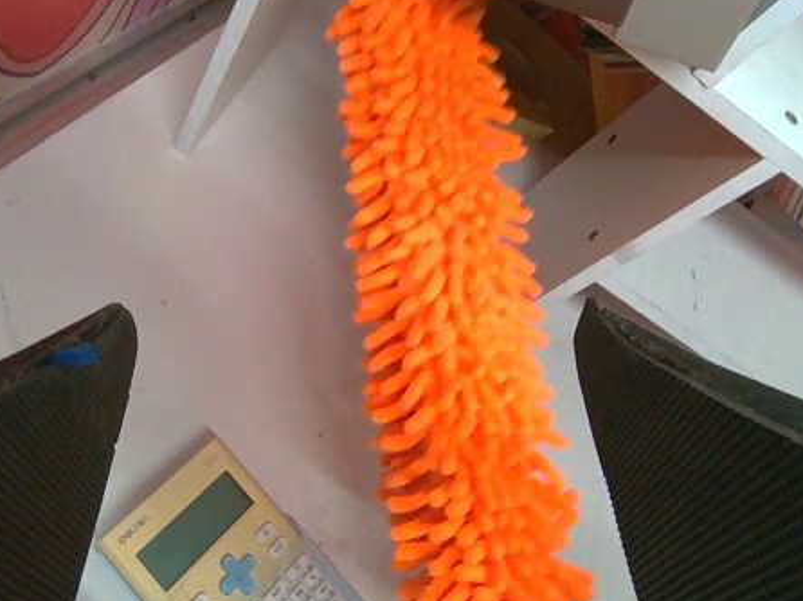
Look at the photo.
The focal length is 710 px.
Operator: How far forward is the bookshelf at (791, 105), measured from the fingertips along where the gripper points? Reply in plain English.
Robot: 7 inches or so.
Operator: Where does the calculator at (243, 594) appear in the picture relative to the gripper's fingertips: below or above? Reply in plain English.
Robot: In the picture, the calculator at (243, 594) is below the gripper's fingertips.
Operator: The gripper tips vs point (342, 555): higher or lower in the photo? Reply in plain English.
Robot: In the photo, the gripper tips appear higher than point (342, 555).
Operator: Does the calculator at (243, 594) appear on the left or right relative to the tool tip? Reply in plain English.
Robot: Pretty sure it's left.
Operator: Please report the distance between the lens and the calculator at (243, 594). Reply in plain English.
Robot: About 14 inches.
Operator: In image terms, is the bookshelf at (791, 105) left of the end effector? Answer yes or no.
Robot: No.
